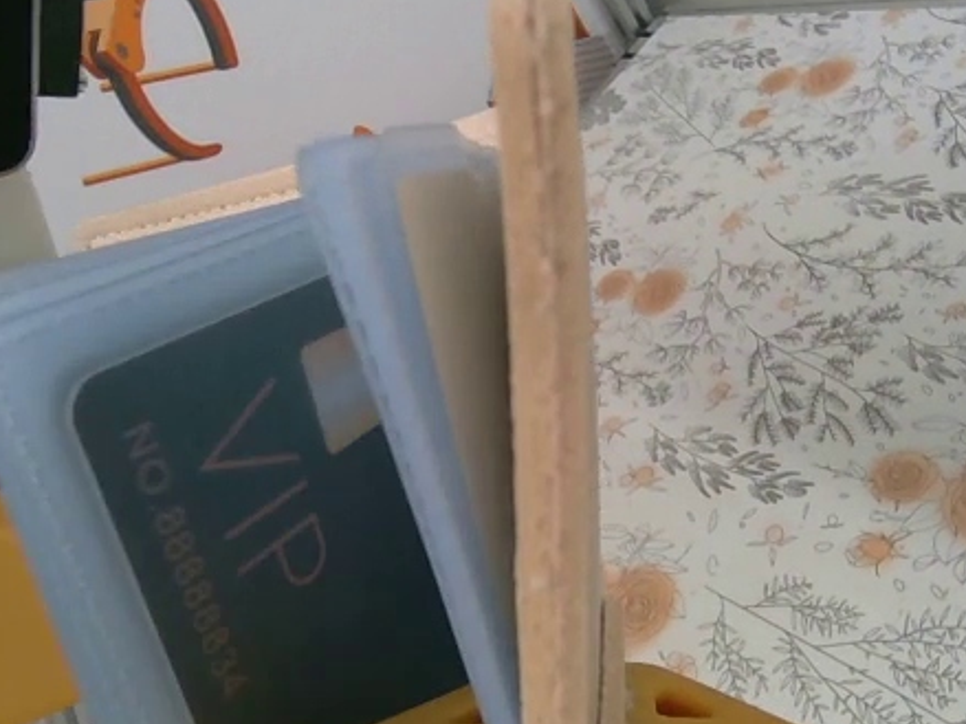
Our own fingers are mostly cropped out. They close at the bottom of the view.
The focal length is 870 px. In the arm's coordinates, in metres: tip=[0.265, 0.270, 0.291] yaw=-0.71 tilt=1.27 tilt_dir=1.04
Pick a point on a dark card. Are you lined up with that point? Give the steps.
Dark card: pixel (276, 533)
Spot straight below the gripper: below the image
Error right in the image ≈ -0.014 m
Error up in the image ≈ 0.008 m
Image right, in the arm's axes = (cos(yaw), sin(yaw)) = (cos(-0.71), sin(-0.71)) = (0.758, -0.652)
Image up, in the arm's axes = (-sin(yaw), cos(yaw)) = (0.652, 0.758)
Move = error right · image right + error up · image up = -0.014 · (0.758, -0.652) + 0.008 · (0.652, 0.758) = (-0.005, 0.015) m
Goal = tip + move = (0.265, 0.270) + (-0.005, 0.015) = (0.260, 0.285) m
Length of the move = √((-0.005)² + 0.015²) = 0.016 m
Lined up (within 0.02 m)? 0.016 < 0.02, so yes
